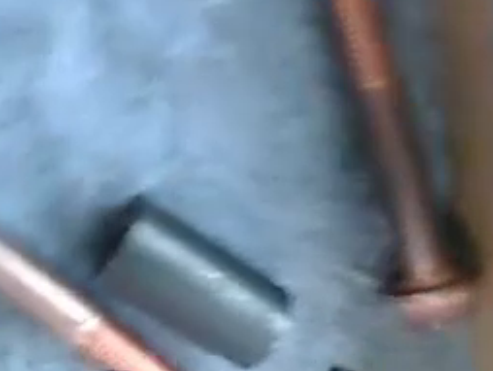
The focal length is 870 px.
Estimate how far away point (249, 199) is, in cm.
16.4
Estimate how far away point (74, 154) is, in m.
0.153
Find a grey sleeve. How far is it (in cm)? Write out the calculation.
Location: (193, 282)
Opposite edges: (117, 240), (281, 337)
Size in pixels = sqrt((281 - 117)^2 + (337 - 240)^2) = 191 px
Actual size: about 3.5 cm
Distance from the camera = focal length * actual size / size in pixels = 870 * 3.5 / 191 = 15.9 cm
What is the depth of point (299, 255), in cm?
16.9
